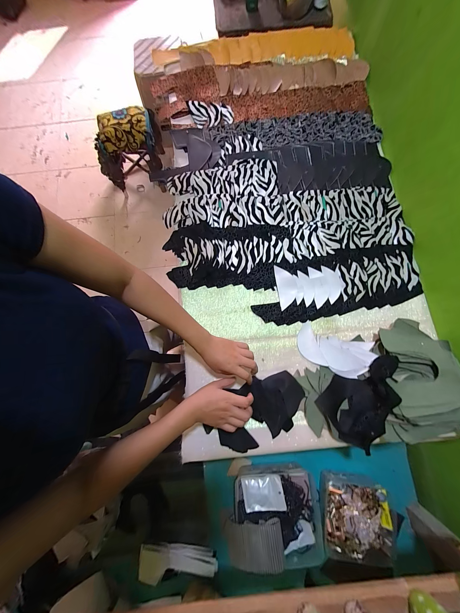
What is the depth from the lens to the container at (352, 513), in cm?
50.7
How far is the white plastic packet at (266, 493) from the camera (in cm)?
50.2
